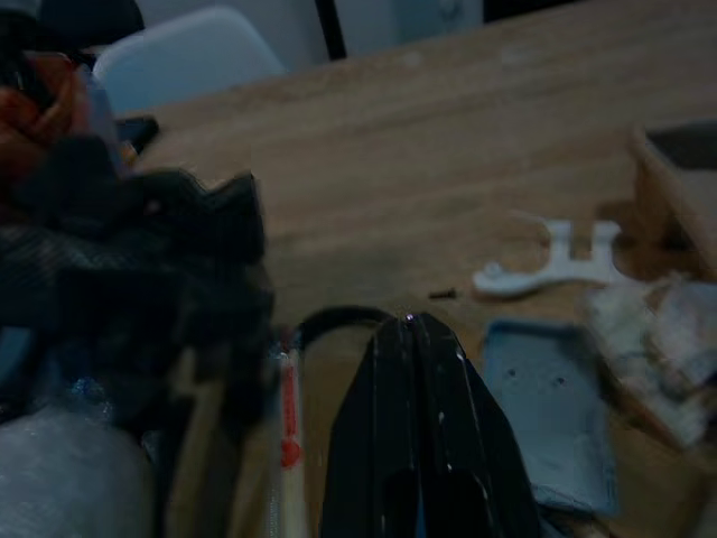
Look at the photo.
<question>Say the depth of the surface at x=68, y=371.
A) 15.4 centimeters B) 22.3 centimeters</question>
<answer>A</answer>
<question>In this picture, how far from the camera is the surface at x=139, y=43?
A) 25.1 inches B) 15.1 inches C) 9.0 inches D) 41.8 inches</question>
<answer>A</answer>
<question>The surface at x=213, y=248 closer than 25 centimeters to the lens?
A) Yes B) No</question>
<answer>A</answer>
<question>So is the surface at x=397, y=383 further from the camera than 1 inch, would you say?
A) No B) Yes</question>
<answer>B</answer>
